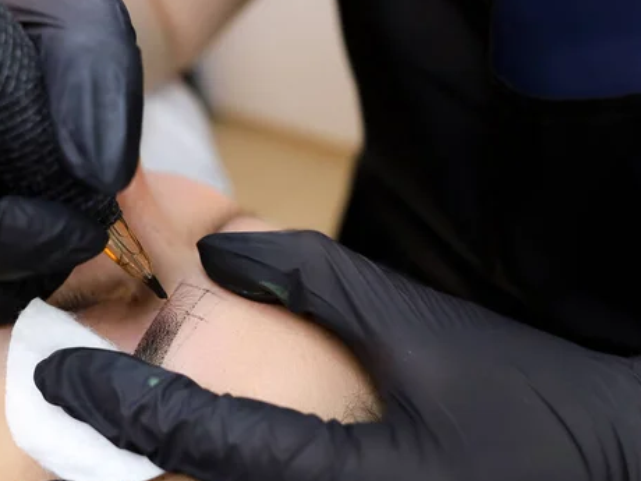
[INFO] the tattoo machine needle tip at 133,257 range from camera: 0.26 m.
